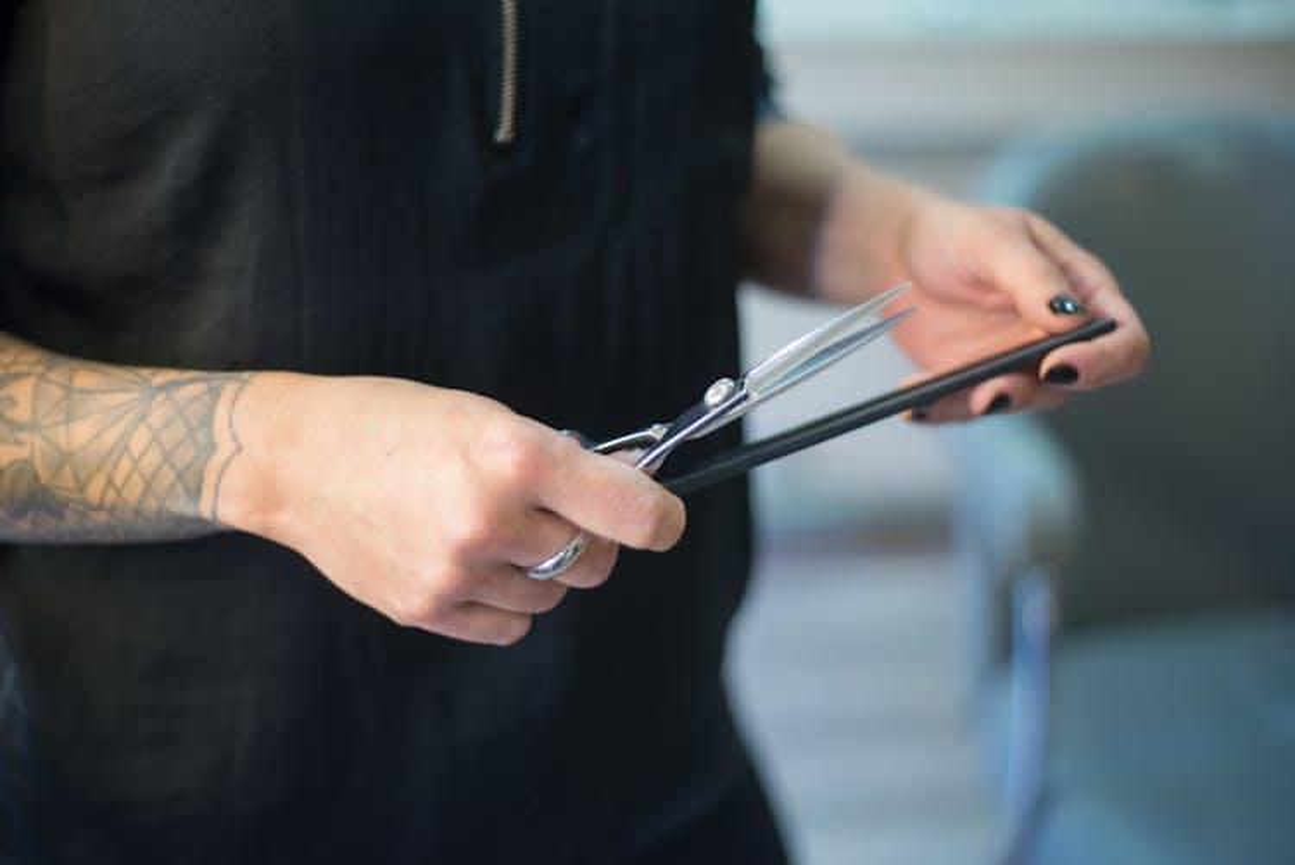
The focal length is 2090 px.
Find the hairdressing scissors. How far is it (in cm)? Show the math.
Location: (738, 397)
Edge pixels: (527, 570), (907, 284)
Apparent size = √((907 - 527)² + (570 - 284)²) = 476 px
Real size ≈ 14.8 cm
Distance from the camera = focal length · real size / apparent size = 2090 · 14.8 / 476 = 65.0 cm
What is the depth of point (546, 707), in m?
0.740
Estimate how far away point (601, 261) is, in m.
0.726
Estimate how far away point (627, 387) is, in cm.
74.6
